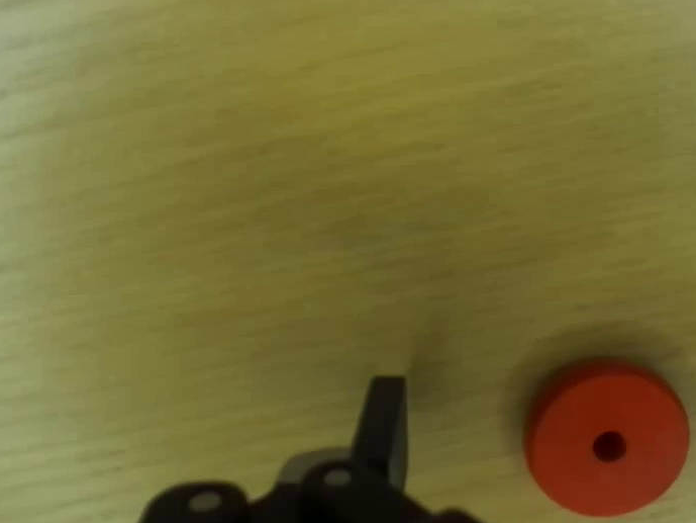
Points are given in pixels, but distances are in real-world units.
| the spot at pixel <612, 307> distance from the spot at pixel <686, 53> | 5.6 centimeters |
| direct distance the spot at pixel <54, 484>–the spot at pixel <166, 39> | 10.3 centimeters |
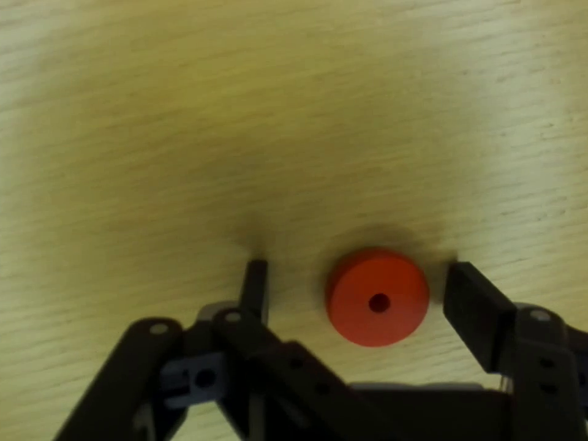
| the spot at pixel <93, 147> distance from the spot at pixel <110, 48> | 3.2 centimeters |
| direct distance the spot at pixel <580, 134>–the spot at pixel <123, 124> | 15.6 centimeters |
